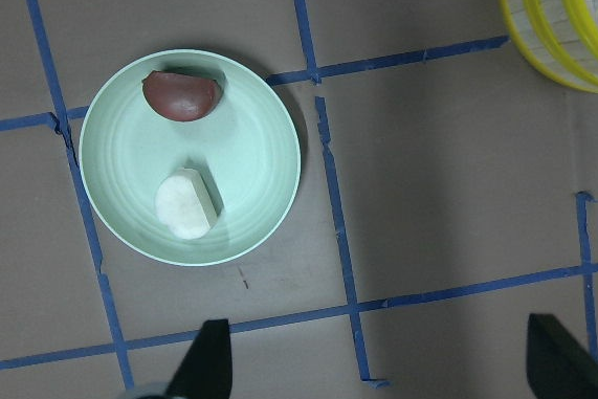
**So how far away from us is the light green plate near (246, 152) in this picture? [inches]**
About 18.2 inches

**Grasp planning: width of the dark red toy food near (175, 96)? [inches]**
About 1.6 inches

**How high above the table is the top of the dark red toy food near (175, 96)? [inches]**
About 1.8 inches

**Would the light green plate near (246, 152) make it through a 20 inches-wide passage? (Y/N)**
Y

